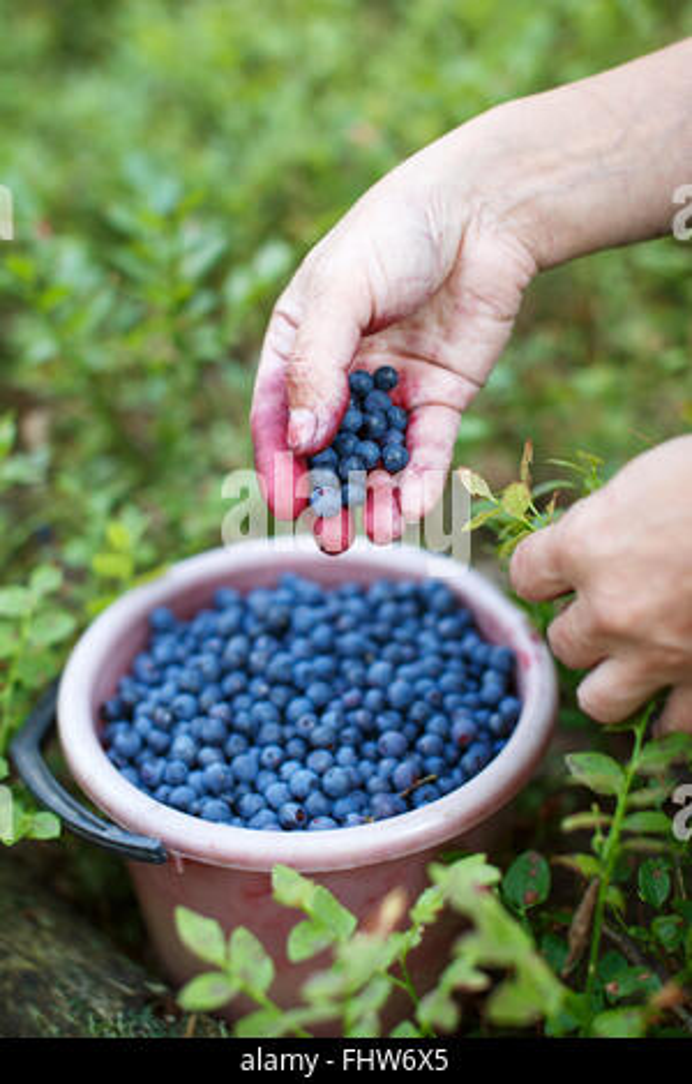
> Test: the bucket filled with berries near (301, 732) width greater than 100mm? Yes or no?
yes
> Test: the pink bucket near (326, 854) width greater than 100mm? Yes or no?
yes
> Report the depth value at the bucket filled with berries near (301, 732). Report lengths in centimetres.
76.3
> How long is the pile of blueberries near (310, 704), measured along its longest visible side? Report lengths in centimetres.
20.7
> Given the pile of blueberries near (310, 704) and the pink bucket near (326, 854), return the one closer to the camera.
pink bucket
